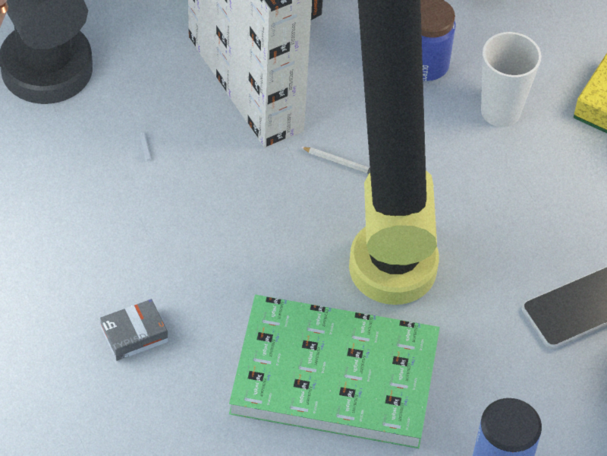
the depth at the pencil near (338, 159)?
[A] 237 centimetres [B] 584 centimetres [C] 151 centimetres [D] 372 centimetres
A
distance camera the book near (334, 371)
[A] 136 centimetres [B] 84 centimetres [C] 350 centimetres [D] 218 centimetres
D
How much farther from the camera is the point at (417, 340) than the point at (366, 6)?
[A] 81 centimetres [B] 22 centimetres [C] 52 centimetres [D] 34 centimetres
D
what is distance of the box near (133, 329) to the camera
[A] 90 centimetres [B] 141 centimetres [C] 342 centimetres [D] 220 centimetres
D
